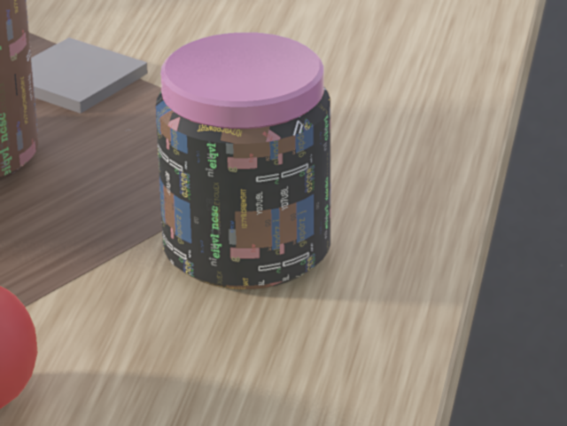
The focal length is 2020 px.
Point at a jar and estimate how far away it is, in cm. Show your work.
Location: (244, 160)
Endpoints: (242, 32), (245, 288)
Apparent size = sqrt((245 - 242)^2 + (288 - 32)^2) = 256 px
Actual size: about 12.9 cm
Depth = focal length * actual size / apparent size = 2020 * 12.9 / 256 = 101.8 cm
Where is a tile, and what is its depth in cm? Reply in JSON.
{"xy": [82, 74], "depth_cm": 120.3}
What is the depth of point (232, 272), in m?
1.00
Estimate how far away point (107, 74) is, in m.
1.20
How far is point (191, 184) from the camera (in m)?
0.98
